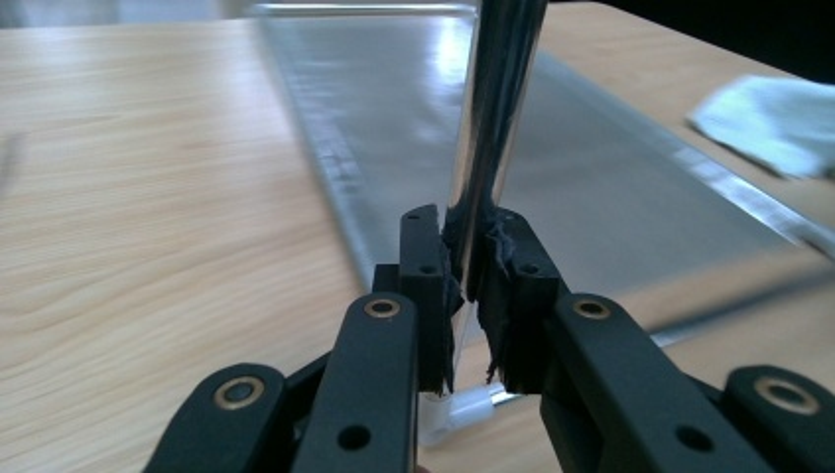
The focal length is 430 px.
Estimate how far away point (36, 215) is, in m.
0.203
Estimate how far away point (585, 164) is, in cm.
29.0
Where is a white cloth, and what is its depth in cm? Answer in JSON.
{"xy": [767, 115], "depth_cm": 36.2}
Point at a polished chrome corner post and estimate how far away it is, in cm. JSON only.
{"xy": [509, 22], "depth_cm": 6.8}
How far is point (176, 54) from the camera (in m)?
0.361
